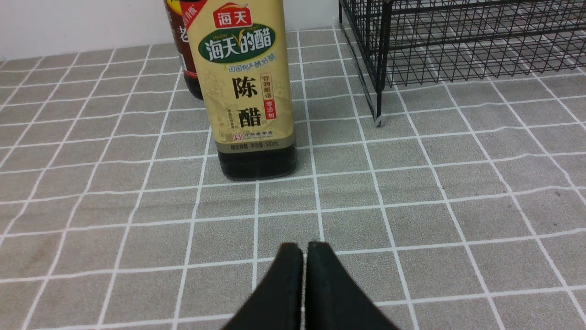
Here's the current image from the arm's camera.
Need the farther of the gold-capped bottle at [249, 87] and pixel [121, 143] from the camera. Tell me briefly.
Probably pixel [121, 143].

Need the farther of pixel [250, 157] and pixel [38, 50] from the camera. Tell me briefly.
Probably pixel [38, 50].

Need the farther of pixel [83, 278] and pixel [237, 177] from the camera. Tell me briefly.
Probably pixel [237, 177].

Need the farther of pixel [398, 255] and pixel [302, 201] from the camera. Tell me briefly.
Probably pixel [302, 201].

